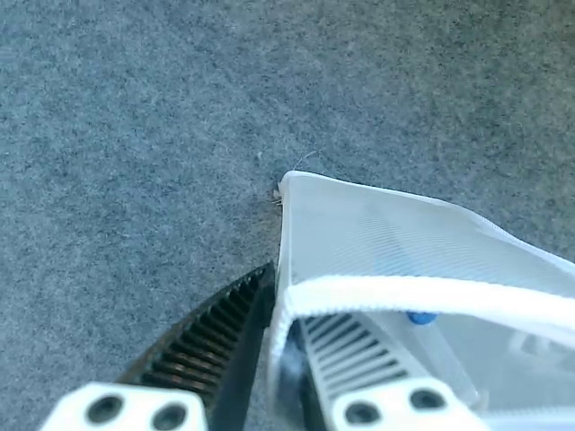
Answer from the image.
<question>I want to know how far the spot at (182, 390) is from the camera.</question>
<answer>0.083 meters</answer>
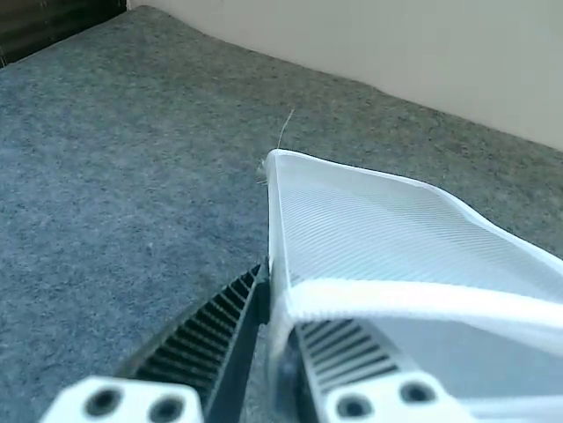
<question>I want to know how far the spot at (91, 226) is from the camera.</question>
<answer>0.312 meters</answer>
